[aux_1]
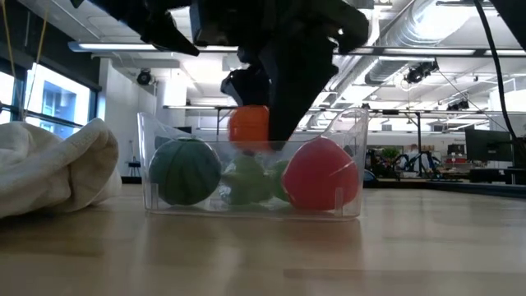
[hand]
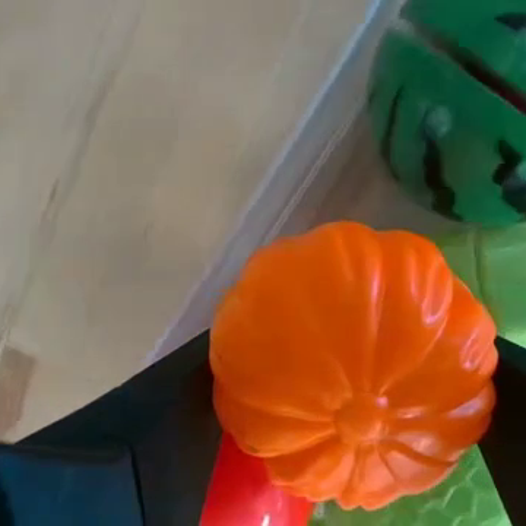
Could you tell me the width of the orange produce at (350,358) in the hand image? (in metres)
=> 0.049 m
